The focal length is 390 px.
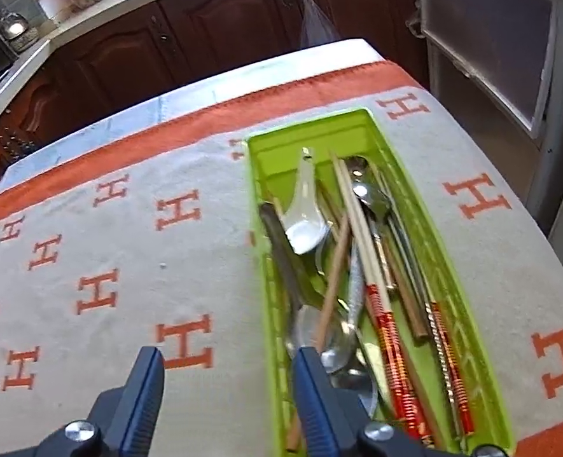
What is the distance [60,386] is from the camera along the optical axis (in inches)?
10.56

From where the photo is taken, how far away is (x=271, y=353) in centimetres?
20.6

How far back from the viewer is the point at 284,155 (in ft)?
1.19

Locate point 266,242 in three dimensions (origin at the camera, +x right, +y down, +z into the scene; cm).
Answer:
(-1.0, 1.0, 26.8)

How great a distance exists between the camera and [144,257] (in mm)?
344

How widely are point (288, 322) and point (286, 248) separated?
50 mm

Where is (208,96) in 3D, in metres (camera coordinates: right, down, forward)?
(-0.100, -0.191, 0.530)

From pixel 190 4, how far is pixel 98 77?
36.3cm

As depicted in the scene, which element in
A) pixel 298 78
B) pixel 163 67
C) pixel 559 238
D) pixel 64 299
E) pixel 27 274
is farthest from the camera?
pixel 163 67

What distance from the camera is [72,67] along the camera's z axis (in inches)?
39.03

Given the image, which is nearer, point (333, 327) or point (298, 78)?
point (333, 327)

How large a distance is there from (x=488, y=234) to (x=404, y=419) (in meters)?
0.16

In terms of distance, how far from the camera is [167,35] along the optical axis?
990mm

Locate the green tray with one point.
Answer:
[490, 365]

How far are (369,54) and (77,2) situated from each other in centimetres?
118.3

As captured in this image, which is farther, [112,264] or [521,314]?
[112,264]

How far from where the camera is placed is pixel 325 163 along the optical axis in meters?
0.37

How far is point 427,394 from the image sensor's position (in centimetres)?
20.9
